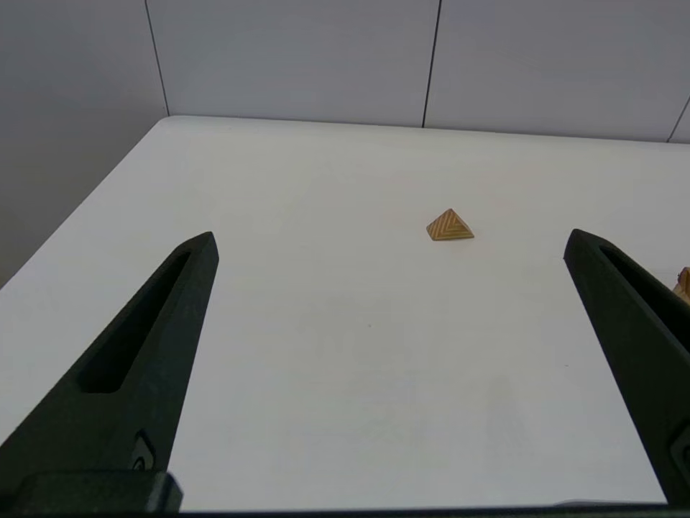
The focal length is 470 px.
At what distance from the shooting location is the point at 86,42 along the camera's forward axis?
67.2cm

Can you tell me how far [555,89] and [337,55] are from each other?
1.074 ft

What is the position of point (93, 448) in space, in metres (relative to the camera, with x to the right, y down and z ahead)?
(-0.035, 0.026, 0.065)

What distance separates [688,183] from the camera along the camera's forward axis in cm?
60.7

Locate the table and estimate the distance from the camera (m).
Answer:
(299, 360), 0.359 m

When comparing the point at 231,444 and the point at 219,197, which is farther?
the point at 219,197

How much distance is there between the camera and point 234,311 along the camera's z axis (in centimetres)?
39.8

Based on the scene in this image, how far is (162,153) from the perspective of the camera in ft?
2.032

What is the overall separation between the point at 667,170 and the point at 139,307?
74.8 cm

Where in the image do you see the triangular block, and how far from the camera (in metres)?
(450,225), 0.484 metres

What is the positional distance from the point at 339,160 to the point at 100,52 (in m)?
0.385

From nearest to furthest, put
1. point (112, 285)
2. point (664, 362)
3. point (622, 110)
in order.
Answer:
point (664, 362), point (112, 285), point (622, 110)

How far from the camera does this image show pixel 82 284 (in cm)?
41.7

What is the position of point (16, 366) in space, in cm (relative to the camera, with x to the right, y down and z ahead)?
(-24.1, 7.9, 34.7)

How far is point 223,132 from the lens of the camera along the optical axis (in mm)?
680

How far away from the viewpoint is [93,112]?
2.421 ft

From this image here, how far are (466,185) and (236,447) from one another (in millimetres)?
419

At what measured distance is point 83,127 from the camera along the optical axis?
755 millimetres

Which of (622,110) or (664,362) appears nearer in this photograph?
(664,362)
